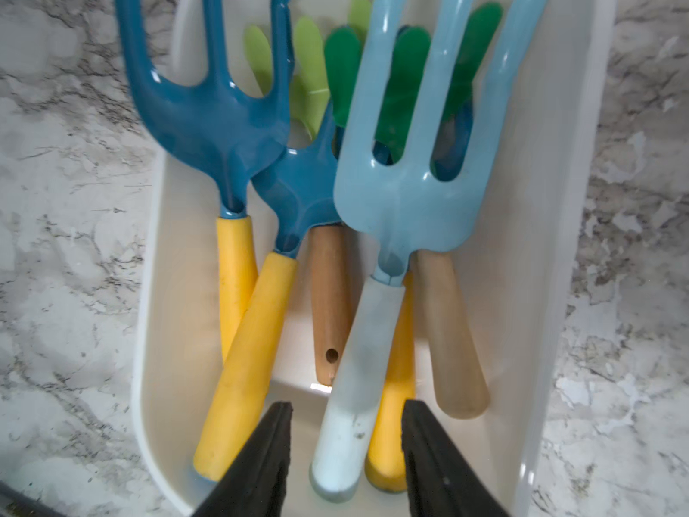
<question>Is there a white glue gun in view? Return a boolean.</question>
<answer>false</answer>
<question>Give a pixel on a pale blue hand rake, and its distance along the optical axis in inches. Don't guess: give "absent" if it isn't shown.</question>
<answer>x=407, y=197, 4.5 inches</answer>
